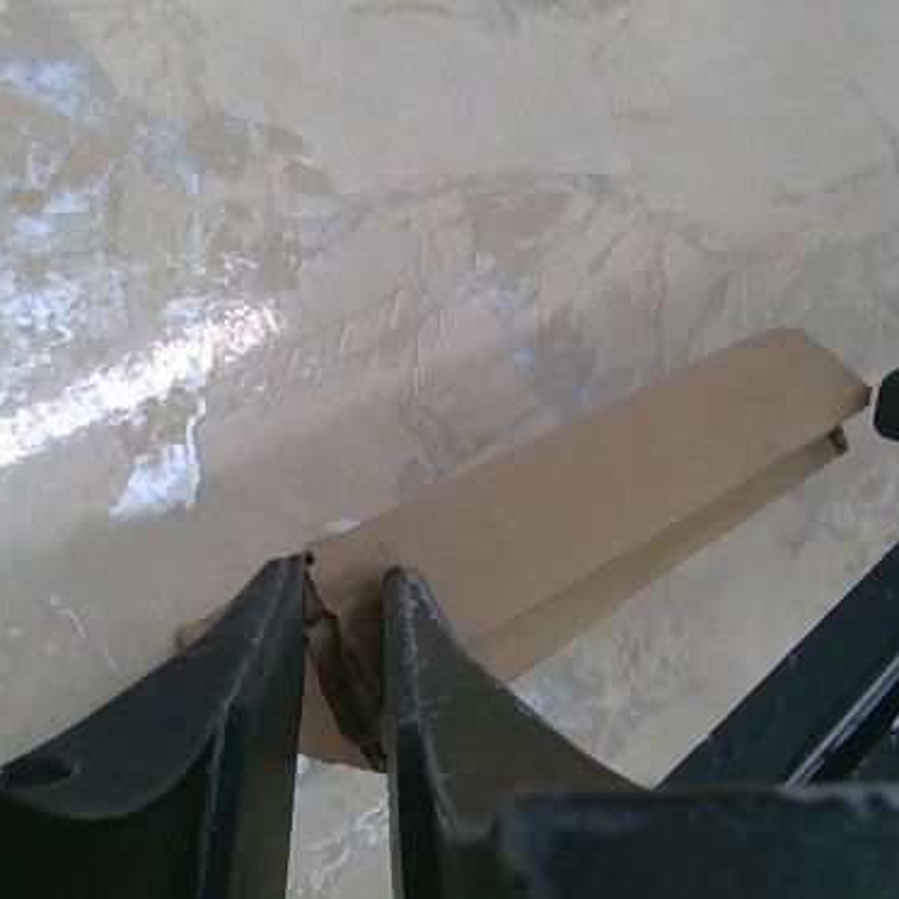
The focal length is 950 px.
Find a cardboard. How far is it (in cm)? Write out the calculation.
Location: (554, 532)
Endpoints: (514, 451), (609, 611)
Size in the image = √((609 - 514)² + (611 - 451)²) = 186 px
Physical size ≈ 3.4 cm
Distance from the camera = focal length · physical size / size in the image = 950 · 3.4 / 186 = 17.4 cm
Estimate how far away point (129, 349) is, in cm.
22.4
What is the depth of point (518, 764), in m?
0.08
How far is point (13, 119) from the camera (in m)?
0.22
